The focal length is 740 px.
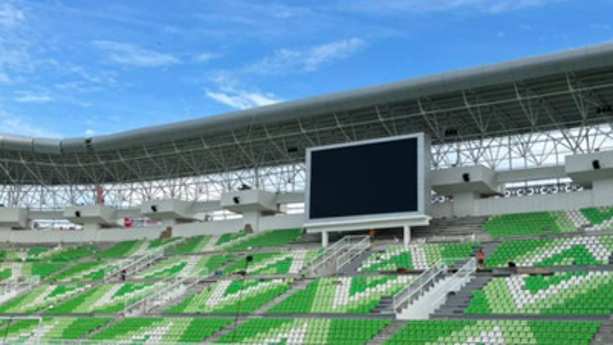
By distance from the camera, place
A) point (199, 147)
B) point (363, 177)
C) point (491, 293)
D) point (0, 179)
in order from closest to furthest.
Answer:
1. point (491, 293)
2. point (363, 177)
3. point (199, 147)
4. point (0, 179)

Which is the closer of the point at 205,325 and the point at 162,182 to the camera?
the point at 205,325

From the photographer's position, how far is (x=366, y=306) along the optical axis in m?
40.5

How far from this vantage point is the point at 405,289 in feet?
133

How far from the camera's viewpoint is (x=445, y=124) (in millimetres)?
51963

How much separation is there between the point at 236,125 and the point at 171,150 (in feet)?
28.6

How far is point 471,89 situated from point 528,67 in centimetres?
381

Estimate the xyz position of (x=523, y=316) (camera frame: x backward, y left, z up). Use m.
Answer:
(-35.13, -10.23, -6.82)

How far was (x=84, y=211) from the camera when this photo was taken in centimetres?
6959

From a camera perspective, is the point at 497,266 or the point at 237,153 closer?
the point at 497,266

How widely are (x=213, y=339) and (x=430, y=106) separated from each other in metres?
20.9

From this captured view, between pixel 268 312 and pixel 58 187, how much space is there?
37310mm

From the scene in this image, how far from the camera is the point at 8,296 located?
55.9 meters

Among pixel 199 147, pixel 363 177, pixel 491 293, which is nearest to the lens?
pixel 491 293

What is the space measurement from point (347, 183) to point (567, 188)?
15802 mm

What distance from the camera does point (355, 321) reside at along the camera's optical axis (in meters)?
38.4

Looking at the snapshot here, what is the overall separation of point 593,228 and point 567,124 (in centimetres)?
837

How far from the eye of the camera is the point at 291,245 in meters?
54.7

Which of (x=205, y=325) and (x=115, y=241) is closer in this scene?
(x=205, y=325)

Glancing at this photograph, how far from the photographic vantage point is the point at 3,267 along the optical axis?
6436 centimetres

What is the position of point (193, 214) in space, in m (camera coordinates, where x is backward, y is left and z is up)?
(-66.92, 10.21, -3.80)

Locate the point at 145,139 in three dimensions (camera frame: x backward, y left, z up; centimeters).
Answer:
(-5901, 1276, 261)

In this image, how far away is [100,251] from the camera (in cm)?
6723
